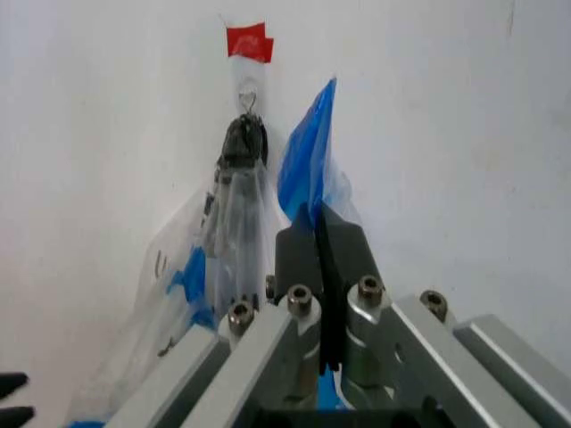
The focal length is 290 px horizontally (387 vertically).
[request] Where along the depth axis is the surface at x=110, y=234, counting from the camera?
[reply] 472 mm.
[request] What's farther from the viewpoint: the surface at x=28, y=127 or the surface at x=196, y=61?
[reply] The surface at x=28, y=127.
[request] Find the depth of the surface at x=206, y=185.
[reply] 390 mm.
